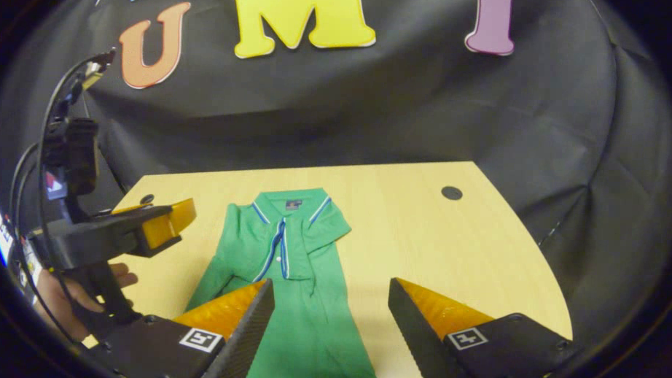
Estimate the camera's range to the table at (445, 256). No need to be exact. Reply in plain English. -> Estimated at 371 mm.
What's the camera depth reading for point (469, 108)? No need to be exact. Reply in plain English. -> Somewhere near 505 mm.
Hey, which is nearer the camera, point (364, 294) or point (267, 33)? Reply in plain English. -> That's point (364, 294).
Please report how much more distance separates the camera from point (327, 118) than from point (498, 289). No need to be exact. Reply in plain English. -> Roughly 269 mm farther from the camera.
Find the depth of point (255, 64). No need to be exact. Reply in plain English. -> Estimated at 466 mm.
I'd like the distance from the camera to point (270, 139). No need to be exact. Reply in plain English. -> Close to 612 mm.
